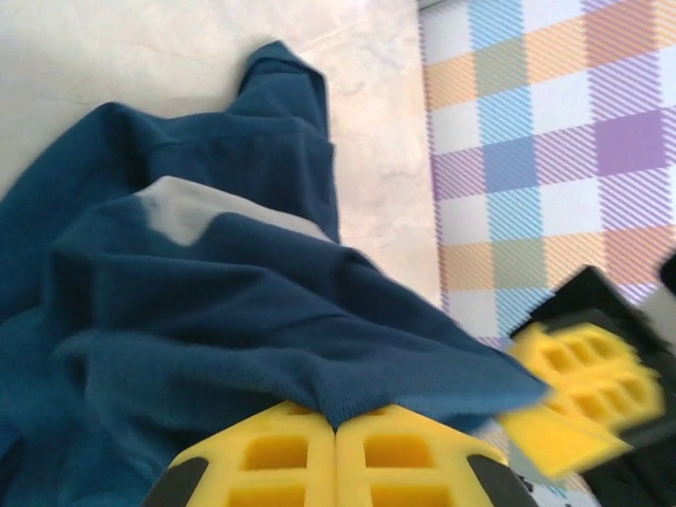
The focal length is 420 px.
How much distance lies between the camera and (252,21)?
35.9 cm

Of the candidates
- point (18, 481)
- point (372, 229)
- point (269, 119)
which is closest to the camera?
point (18, 481)

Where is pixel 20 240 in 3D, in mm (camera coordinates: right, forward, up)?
(-147, 193, 7)

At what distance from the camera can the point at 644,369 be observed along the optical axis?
0.165 meters

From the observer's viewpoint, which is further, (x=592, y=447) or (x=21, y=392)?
(x=21, y=392)

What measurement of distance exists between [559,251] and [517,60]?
1.114 ft

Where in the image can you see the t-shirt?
[211, 306]

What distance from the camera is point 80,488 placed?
0.186 m

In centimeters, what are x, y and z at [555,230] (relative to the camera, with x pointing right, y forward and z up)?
(37.8, 69.8, 4.1)

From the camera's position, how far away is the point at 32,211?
0.198 meters

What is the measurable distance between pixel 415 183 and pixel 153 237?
52.7cm

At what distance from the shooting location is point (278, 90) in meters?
0.327

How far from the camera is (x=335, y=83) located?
0.471m

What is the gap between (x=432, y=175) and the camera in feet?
2.638

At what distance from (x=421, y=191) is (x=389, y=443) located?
0.643m

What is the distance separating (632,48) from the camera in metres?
0.630

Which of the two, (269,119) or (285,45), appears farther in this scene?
(285,45)

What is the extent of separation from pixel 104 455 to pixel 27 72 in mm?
194
